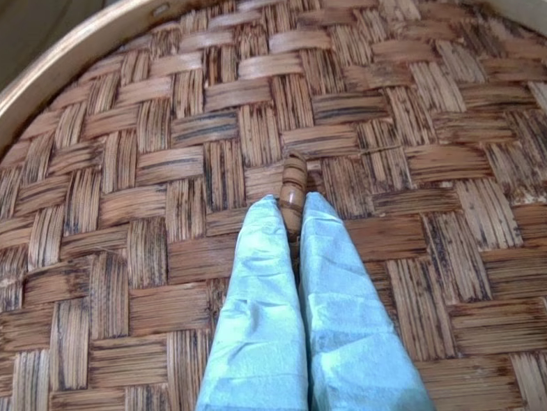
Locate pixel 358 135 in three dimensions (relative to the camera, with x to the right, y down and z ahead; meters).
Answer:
(0.030, -0.025, 0.162)

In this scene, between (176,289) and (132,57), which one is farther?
(132,57)

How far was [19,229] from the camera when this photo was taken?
16.2 centimetres

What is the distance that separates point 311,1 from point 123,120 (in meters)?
0.098

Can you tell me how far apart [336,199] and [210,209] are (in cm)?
4.3

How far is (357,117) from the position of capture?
0.166 metres

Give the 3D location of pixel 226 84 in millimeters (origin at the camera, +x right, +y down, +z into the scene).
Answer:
(-19, -49, 182)

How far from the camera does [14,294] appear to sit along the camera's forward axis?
14.8cm

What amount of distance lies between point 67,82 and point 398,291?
0.552 feet

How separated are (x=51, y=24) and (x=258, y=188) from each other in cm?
21.3

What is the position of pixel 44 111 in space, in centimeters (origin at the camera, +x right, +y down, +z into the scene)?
(-10.0, -4.1, 19.2)

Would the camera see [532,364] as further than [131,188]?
No

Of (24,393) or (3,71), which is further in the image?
(3,71)

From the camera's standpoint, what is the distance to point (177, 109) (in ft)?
0.587

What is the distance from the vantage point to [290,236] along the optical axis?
12.9 centimetres

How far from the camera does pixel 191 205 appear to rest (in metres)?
0.157

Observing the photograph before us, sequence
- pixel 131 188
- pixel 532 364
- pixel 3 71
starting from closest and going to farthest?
pixel 532 364 < pixel 131 188 < pixel 3 71

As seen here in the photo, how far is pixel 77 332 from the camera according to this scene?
13.9cm

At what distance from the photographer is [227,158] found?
0.165 metres

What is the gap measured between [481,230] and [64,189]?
0.147 metres

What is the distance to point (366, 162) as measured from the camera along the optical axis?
0.157m

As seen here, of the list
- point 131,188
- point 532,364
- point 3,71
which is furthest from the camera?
point 3,71

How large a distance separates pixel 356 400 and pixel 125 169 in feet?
0.408
